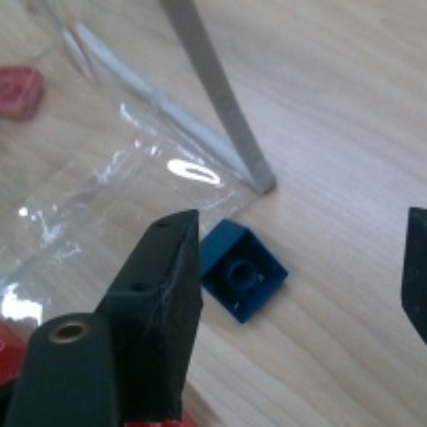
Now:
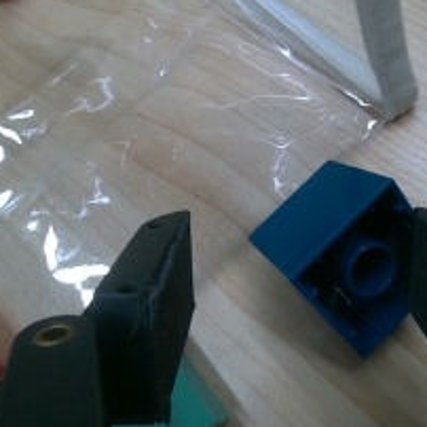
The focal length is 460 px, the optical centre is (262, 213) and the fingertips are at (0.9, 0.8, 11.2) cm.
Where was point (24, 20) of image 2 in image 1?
[37, 132]
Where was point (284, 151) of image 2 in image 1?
[204, 211]
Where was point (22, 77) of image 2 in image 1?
[37, 171]
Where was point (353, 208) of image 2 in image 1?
[228, 243]
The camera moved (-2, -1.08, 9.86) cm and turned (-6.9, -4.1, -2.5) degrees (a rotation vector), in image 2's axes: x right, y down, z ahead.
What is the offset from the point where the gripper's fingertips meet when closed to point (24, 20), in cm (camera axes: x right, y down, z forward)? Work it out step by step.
In image 1: (37, 132)
Lens distortion: small
With the camera's turn undone = (37, 132) rotated by (6.9, 4.1, 2.5) degrees = (75, 68)
Shift in x = 75 - 24 = 51 px
Pixels from centre = 75 - 262 = -187 px
Depth = (focal length * move right - pixels from centre * move ahead) / shift = (460 * (-2) - (-187) * 9.86) / 51 = (-920 - (-1843.82)) / 51 = 923.82 / 51 = 18.1 cm
Right of the camera = (x - centre x) * depth / focal length = (24 - 262) * 18.1 / 460 = -9.4 cm
Down from the camera = (y - centre y) * depth / focal length = (20 - 213) * 18.1 / 460 = -7.6 cm
From the fingertips = (right, down, depth) - fingertips = (-9.4, -7.6, 18.1) - (0.9, 0.8, 11.2) = (-10.3, -8.4, 6.9) cm
If I closed now, would that point be between the fingertips? no
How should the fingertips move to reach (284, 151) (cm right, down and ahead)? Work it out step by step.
In image 1: (204, 211)
Lens distortion: small
With the camera's turn undone = (204, 211) rotated by (6.9, 4.1, 2.5) degrees = (238, 154)
Shift in x = 238 - 284 = -46 px
Pixels from centre = 238 - 262 = -24 px
Depth = (focal length * move right - pixels from centre * move ahead) / shift = (460 * (-2) - (-24) * 9.86) / (-46) = (-920 - (-236.64)) / (-46) = -683.36 / (-46) = 14.9 cm
Right of the camera = (x - centre x) * depth / focal length = (284 - 262) * 14.9 / 460 = 0.7 cm
Down from the camera = (y - centre y) * depth / focal length = (151 - 213) * 14.9 / 460 = -2.0 cm
From the fingertips = (right, down, depth) - fingertips = (0.7, -2.0, 14.9) - (0.9, 0.8, 11.2) = (-0.2, -2.8, 3.7) cm
If I closed now, would that point be between the fingertips? no
